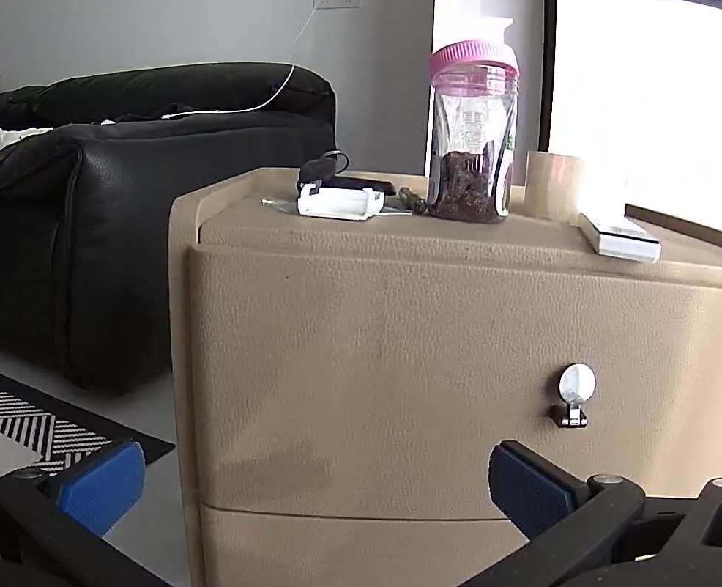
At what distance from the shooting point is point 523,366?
27.8cm

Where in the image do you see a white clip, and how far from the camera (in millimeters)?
(339, 203), 320 millimeters

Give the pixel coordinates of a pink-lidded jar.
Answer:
[472,143]

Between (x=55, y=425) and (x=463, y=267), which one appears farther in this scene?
(x=55, y=425)

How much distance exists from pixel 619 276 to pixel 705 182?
86.9 centimetres

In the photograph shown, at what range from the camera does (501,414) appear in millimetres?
285

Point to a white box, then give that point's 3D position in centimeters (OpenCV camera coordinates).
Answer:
(621, 242), at (14.1, -2.8, 27.1)

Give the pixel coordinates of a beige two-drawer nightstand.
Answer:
(471,348)

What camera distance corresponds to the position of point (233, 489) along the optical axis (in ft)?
0.960

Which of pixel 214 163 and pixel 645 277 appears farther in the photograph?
pixel 214 163

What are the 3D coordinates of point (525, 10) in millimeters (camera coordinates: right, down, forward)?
(372, -621, 1056)

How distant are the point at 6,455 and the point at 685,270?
0.904 m

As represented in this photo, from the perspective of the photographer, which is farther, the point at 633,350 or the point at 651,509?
the point at 633,350

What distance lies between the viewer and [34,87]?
189.0 cm

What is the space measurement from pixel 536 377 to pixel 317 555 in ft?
0.552

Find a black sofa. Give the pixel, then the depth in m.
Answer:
(68, 201), 0.765 m

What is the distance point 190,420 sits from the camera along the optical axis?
290 mm

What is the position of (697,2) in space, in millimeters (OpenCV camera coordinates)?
(682, -577, 823)

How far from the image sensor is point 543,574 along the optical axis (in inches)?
2.63

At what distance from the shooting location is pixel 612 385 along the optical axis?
11.20 inches

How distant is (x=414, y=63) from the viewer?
1622 millimetres

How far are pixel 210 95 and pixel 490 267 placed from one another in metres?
1.462
